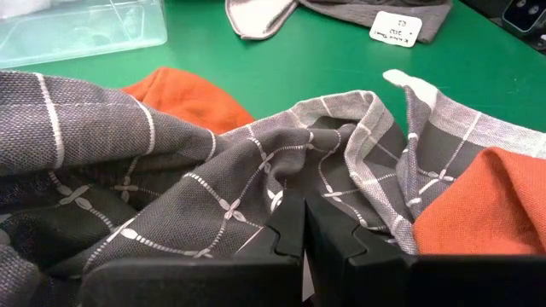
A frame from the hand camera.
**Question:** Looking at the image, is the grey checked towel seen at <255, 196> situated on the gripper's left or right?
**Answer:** left

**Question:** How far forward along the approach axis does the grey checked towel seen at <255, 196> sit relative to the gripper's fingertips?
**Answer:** approximately 23 mm

